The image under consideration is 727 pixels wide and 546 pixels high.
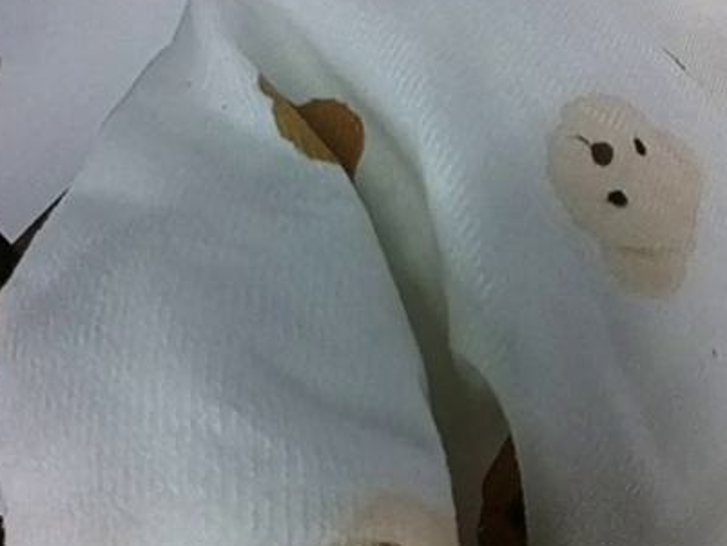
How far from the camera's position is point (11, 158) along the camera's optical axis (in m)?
0.38

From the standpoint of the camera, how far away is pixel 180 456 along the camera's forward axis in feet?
0.22

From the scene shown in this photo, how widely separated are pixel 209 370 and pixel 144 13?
0.44 meters

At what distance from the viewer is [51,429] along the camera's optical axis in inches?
2.65

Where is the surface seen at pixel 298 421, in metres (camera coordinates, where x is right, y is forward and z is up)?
(-0.008, 0.073, -0.018)

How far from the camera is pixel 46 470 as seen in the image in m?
0.07

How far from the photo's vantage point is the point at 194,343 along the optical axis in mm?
76

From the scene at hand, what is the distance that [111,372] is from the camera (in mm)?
72

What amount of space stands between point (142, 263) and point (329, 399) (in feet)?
0.10

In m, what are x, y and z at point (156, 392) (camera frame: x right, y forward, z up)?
(-0.025, 0.071, -0.014)

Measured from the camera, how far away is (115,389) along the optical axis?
0.07 meters

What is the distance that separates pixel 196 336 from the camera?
77mm

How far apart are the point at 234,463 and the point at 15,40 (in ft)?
1.66

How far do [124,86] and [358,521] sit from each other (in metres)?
0.40

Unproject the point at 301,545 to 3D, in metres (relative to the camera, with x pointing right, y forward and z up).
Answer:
(-0.007, 0.065, -0.030)

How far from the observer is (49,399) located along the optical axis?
0.07 meters

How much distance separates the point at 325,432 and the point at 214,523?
0.057 feet

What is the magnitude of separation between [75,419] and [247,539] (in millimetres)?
25
